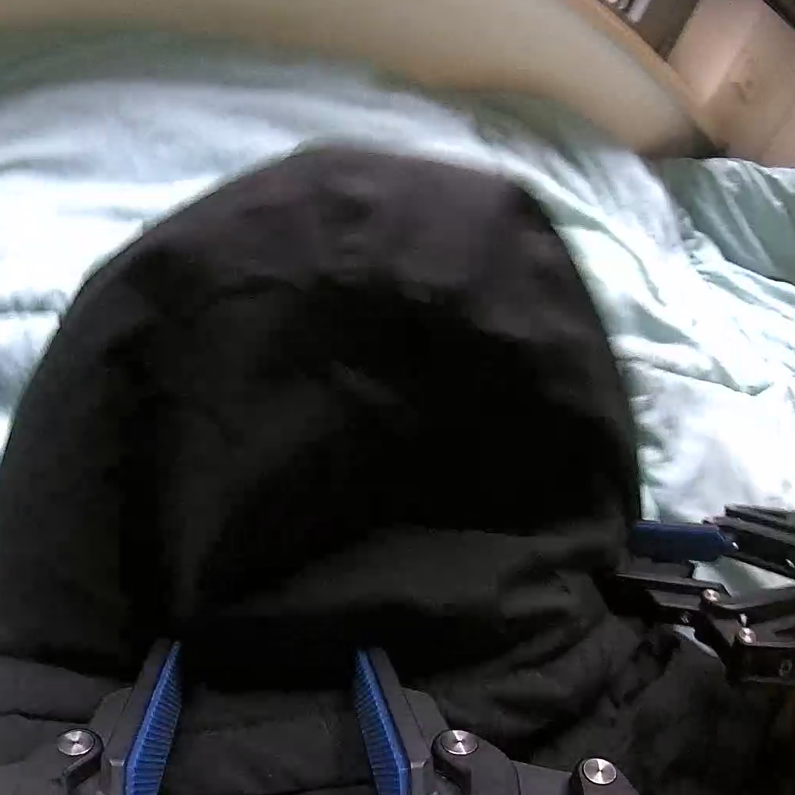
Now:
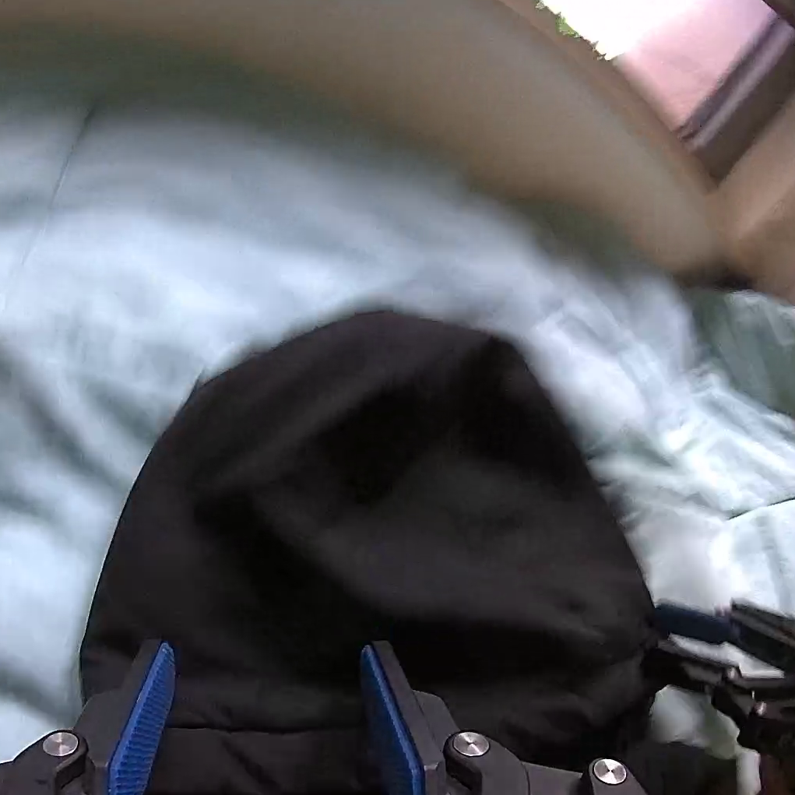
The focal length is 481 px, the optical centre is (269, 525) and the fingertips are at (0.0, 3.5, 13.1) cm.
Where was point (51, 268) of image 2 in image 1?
out of view
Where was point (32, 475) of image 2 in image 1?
out of view
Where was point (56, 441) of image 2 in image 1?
out of view
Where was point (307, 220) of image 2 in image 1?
[200, 141]
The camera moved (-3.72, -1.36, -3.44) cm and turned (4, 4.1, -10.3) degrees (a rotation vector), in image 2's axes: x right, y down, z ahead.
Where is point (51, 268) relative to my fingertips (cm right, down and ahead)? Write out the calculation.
Same point in image 1: out of view, so can't triangulate
Depth by eye ≈ 16.2 cm
Right of the camera ≈ -8.9 cm
Down from the camera ≈ -10.6 cm
Offset = (right, down, depth) - fingertips = (-8.9, -10.6, 16.2) - (0.0, 3.5, 13.1) = (-8.9, -14.1, 3.1) cm
Between the fingers? no
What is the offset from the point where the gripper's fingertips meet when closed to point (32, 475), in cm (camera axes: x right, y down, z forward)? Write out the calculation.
Same point in image 1: out of view, so can't triangulate
Depth by eye ≈ 13.3 cm
Right of the camera ≈ -7.2 cm
Down from the camera ≈ -1.5 cm
Offset = (right, down, depth) - fingertips = (-7.2, -1.5, 13.3) - (0.0, 3.5, 13.1) = (-7.2, -5.0, 0.2) cm
Between the fingers? no
